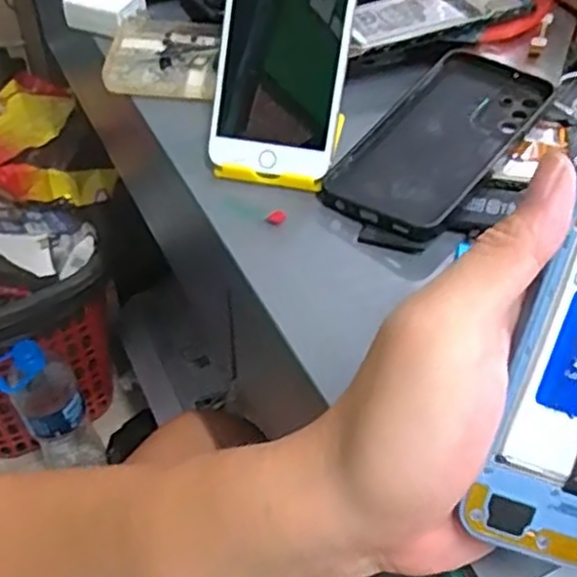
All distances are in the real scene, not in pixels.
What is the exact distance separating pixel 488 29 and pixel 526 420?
13.26 inches

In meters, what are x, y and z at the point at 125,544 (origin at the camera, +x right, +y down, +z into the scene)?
(-0.064, 0.100, 0.281)

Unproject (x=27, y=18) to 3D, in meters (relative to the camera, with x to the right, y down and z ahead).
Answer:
(-0.434, -0.449, 1.202)

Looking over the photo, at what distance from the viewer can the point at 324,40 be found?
17.15 inches

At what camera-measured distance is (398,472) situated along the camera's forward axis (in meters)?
0.213

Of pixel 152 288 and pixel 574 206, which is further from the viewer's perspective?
pixel 152 288

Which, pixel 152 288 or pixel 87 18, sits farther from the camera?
pixel 152 288

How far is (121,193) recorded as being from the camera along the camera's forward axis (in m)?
1.007

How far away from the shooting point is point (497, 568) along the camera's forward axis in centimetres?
27.5

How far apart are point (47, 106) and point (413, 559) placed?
944 millimetres

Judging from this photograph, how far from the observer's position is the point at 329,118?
1.438ft

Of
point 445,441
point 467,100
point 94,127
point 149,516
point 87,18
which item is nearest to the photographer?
point 445,441

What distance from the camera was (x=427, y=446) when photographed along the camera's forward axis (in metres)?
0.211

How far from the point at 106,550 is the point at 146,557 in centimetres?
2.1

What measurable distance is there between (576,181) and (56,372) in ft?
2.816

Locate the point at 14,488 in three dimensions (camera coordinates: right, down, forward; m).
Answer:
(-0.124, 0.090, 0.322)

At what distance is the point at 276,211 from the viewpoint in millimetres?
428

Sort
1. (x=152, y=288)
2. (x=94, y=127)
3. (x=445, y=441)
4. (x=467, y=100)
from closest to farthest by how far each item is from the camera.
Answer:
(x=445, y=441)
(x=467, y=100)
(x=94, y=127)
(x=152, y=288)

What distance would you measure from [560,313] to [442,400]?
0.052 meters

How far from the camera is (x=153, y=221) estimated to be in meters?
0.919

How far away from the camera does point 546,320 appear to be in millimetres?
230

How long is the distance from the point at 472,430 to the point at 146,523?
13.3 centimetres

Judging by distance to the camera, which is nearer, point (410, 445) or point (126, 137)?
point (410, 445)
